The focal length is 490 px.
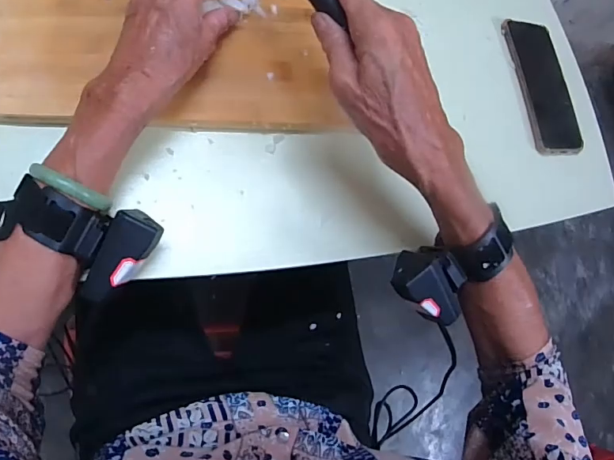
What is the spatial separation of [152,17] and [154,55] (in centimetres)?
3.0

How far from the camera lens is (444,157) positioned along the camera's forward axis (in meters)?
0.313

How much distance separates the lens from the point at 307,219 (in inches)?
15.92

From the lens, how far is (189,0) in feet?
1.020

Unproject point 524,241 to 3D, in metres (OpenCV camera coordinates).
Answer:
(0.725, 0.067, 1.504)

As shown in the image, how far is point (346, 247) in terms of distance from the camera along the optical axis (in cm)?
41.2

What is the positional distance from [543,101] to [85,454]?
2.102ft

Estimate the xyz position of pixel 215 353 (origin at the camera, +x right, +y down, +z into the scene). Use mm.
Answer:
(-110, 162, 611)

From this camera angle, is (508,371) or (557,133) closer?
(508,371)

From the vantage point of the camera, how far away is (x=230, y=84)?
1.272 ft

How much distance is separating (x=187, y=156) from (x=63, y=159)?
0.112 meters

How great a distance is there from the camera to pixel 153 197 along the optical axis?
1.203 feet

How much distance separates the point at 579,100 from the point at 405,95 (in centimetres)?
38.5

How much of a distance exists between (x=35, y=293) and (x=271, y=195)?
20.0 centimetres

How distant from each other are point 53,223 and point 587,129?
1.921ft

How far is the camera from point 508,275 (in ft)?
1.164

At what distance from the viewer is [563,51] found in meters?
0.542

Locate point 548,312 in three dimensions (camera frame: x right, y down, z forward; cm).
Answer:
(79.1, 29.3, 142.7)

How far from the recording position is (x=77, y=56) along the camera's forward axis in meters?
0.342
